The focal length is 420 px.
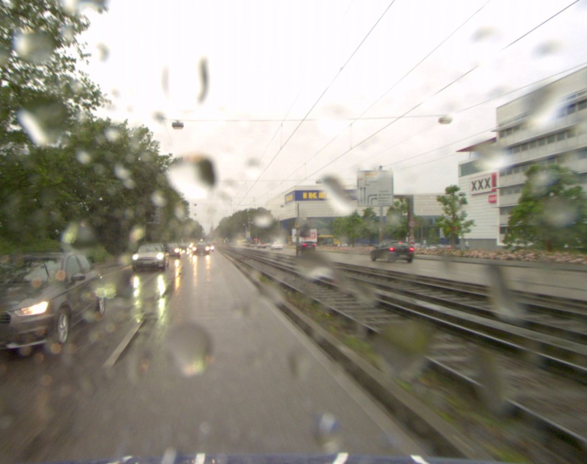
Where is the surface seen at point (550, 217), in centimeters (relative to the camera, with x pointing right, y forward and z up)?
(1583, 3182, 90)

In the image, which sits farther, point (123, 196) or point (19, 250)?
point (123, 196)

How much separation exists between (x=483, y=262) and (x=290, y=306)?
23.9 m

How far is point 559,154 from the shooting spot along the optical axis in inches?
2882

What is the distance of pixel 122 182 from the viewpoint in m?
34.6

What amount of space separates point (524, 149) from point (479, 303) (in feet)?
250

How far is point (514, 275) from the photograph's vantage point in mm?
20140

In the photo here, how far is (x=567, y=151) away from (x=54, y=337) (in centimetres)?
7902

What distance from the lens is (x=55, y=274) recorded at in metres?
6.64

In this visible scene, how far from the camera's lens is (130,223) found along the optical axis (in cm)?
4388

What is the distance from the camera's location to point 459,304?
40.4 ft

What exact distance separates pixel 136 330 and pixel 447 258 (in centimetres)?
3107

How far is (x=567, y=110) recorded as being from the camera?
71631 mm

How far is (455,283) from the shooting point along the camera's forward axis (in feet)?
51.0

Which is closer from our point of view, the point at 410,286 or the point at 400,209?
the point at 410,286

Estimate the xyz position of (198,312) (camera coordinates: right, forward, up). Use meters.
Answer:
(-2.15, 8.91, -1.77)

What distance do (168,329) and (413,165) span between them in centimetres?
3829

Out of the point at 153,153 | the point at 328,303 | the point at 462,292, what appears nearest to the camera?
the point at 328,303

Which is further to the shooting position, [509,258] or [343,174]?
[343,174]

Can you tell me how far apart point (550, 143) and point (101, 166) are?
221 ft

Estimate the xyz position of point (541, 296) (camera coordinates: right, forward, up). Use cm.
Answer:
(657, 1358, -182)

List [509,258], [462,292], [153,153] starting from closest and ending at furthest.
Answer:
1. [462,292]
2. [509,258]
3. [153,153]

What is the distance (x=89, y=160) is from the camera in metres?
35.1
